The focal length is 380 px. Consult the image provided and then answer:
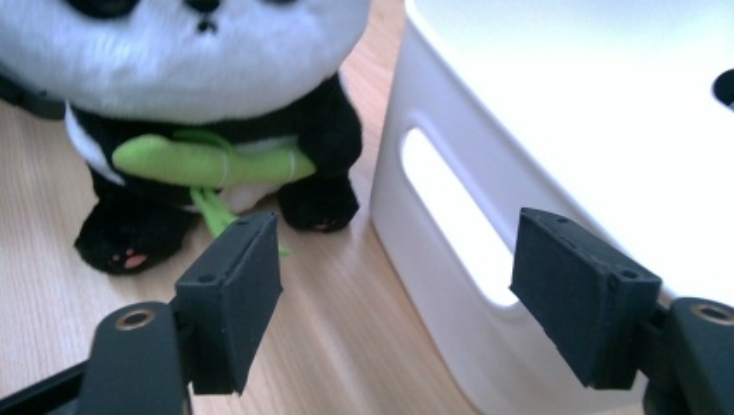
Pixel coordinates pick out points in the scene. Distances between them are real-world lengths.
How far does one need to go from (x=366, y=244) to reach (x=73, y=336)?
0.169 meters

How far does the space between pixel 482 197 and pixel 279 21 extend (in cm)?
10.7

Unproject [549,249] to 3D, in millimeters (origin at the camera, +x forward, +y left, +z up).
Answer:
(84, -41, -10)

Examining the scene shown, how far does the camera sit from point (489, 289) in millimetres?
162

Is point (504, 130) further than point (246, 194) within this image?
No

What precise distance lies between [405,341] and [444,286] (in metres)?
0.047

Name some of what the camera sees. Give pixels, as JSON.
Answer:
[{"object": "panda", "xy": [206, 95]}]

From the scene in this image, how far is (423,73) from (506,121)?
0.060m

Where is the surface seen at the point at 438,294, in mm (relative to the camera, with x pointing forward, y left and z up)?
(202, -39, -47)

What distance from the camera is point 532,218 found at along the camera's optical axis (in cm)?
9.1

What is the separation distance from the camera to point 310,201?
0.787 feet

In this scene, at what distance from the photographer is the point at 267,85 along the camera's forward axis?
152 mm

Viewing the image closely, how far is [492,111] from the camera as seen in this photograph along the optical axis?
0.132 m

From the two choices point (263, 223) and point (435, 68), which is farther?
point (435, 68)

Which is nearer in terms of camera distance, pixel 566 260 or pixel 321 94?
pixel 566 260

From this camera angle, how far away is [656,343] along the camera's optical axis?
63mm

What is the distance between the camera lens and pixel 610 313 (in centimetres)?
6.8

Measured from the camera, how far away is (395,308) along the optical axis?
0.756 ft
